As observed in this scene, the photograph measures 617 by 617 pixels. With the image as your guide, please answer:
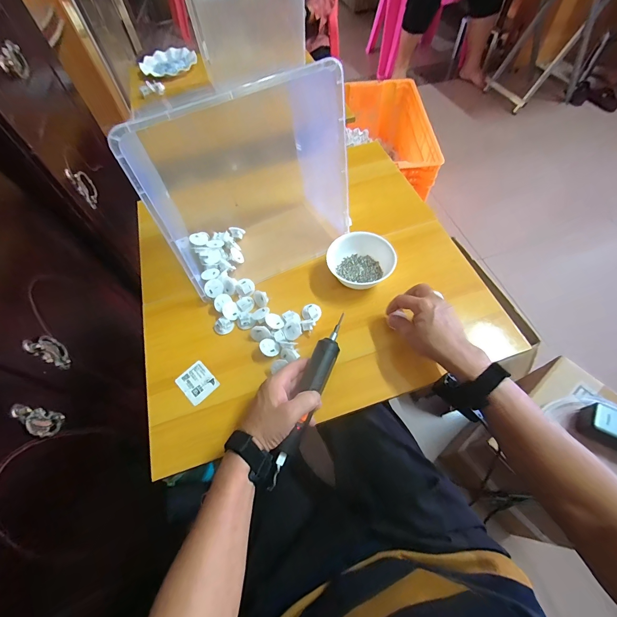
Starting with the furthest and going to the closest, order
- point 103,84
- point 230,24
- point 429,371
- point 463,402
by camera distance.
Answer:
point 103,84
point 230,24
point 429,371
point 463,402

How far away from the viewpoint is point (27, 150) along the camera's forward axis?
512 millimetres

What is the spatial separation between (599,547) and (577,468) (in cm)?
6.7

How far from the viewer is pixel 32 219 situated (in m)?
0.518

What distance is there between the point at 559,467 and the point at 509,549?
1.967 ft

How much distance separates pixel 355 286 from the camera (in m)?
0.557

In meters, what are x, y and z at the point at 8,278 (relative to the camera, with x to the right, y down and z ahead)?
(-0.432, -0.044, 0.448)

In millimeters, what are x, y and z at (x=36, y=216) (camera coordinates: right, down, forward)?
(-460, -155, 526)

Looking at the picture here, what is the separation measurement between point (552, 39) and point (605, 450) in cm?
178.2

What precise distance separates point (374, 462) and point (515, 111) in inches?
68.88

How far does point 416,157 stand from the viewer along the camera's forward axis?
1.195 m

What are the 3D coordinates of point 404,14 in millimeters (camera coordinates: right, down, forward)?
(440, -1351, 1434)

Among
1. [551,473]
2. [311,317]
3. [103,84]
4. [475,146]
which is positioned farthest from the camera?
[475,146]

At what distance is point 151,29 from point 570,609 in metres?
3.098

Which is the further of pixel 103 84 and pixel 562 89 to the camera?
pixel 562 89

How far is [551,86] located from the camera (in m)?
1.412

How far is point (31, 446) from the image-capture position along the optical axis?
428mm

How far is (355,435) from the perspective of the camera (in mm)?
503

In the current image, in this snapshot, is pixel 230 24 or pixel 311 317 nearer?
pixel 311 317

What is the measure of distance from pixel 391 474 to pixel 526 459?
18.2 cm

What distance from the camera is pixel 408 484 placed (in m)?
0.450

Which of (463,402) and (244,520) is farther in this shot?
(463,402)

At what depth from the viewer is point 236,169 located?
561mm
